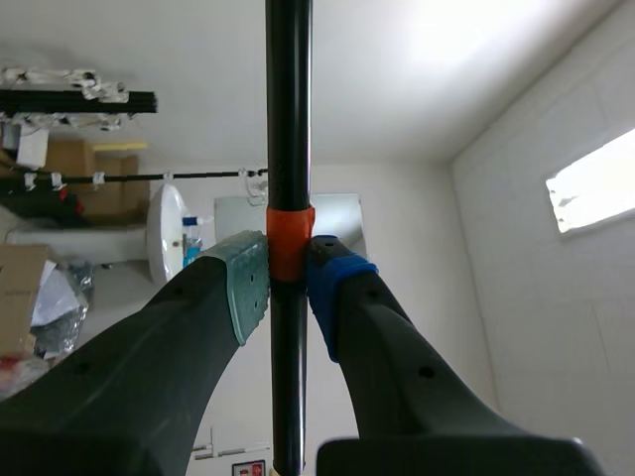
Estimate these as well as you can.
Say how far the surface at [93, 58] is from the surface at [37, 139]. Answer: 0.47 metres
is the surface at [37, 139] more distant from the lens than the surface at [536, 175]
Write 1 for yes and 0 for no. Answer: 0
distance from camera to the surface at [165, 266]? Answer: 1.91 metres
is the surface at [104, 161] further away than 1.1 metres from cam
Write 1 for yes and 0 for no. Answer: 1
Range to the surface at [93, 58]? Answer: 1.45 metres
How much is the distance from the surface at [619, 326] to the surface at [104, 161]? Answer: 2.53 metres
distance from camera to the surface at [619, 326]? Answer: 1.50 metres
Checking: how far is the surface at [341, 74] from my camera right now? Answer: 1.69 metres
